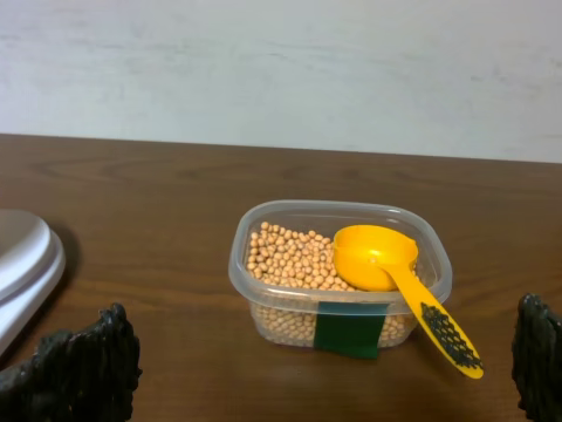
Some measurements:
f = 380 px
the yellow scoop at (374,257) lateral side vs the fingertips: right
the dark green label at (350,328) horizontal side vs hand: right
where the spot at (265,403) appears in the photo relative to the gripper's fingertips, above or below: below
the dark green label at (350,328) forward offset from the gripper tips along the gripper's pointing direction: 13.5 cm
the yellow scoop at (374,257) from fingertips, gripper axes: right: 4.0 cm / down: 7.6 cm / forward: 16.6 cm
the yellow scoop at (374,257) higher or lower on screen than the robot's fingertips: higher
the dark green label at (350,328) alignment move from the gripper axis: right: 2.2 cm / down: 11.5 cm
